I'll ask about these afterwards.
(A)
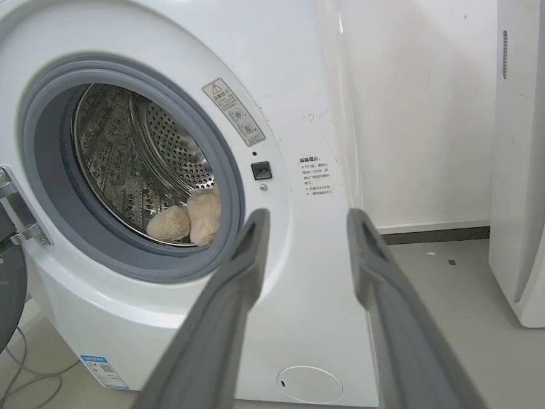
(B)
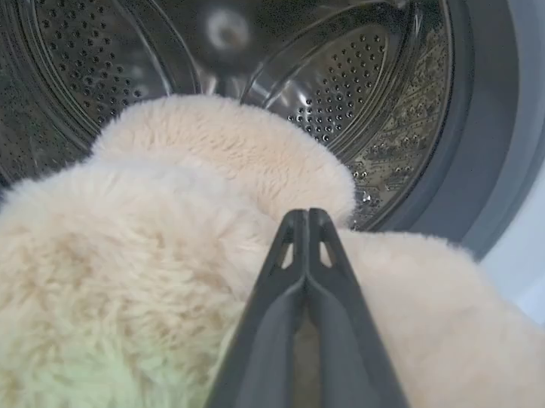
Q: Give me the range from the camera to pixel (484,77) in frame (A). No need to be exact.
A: about 26 inches
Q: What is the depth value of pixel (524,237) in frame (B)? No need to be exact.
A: about 9 inches
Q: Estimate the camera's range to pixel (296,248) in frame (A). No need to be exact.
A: about 15 inches
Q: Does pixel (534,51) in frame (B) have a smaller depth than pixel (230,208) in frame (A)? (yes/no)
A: yes
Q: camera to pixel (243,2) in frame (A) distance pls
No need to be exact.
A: about 11 inches
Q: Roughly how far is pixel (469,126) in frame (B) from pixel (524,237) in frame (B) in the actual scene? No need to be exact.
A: about 3 inches
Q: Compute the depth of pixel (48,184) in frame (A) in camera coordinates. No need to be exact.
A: about 20 inches
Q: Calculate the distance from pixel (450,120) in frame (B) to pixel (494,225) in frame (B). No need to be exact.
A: about 3 inches
